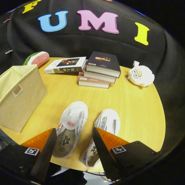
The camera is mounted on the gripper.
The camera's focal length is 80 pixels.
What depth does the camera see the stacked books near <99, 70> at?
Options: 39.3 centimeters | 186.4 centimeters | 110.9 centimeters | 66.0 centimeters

39.3 centimeters

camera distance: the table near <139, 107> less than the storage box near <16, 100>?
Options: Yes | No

No

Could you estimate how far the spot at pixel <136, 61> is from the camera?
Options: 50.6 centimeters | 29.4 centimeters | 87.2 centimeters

50.6 centimeters

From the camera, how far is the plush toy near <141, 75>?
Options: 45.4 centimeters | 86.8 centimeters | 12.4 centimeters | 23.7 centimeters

45.4 centimeters

